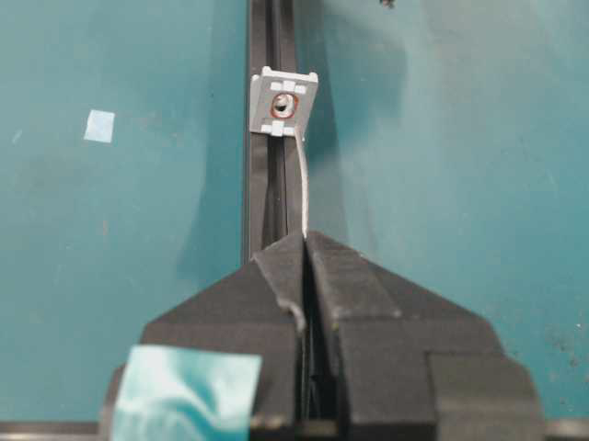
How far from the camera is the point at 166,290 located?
0.709 ft

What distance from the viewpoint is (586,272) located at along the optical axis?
0.867 ft

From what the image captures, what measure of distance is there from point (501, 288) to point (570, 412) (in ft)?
0.178

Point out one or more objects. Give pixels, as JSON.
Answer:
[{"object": "wire", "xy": [305, 187]}]

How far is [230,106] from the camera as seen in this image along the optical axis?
279 mm

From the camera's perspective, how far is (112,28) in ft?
0.964

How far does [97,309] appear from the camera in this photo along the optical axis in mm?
206

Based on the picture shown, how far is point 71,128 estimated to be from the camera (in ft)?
0.825

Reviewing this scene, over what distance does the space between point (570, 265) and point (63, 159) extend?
22.1cm

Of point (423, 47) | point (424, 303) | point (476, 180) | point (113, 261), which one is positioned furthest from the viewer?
point (423, 47)

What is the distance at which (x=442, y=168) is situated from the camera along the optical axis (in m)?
0.285

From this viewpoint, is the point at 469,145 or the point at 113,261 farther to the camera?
the point at 469,145

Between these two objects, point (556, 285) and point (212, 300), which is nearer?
point (212, 300)

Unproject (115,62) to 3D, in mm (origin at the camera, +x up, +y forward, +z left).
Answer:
(79, 280, 82)

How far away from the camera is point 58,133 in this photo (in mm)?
248

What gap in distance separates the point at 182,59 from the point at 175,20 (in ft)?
0.099

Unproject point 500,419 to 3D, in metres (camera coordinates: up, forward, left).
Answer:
(-0.025, 0.077, -0.027)

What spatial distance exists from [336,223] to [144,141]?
0.089 m
